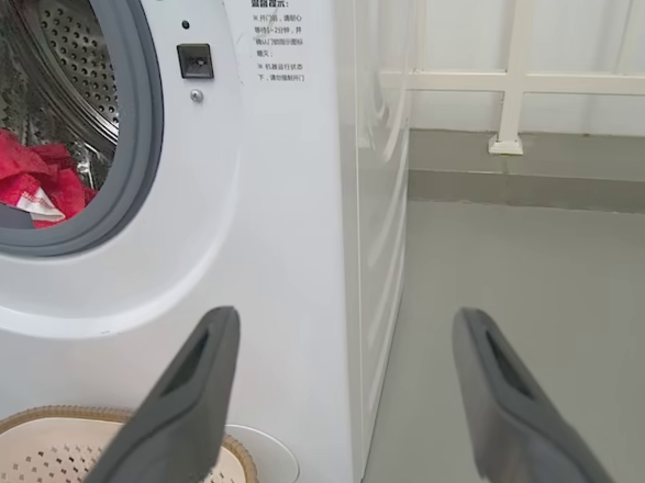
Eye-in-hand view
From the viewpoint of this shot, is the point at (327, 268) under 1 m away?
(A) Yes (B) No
A

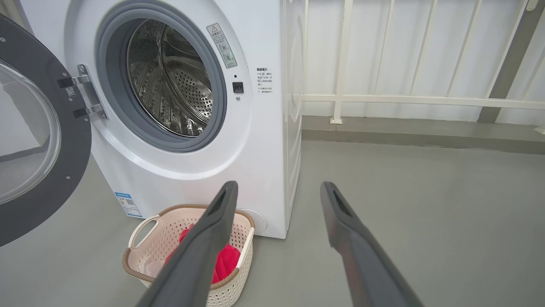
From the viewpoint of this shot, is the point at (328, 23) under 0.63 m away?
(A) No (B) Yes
A

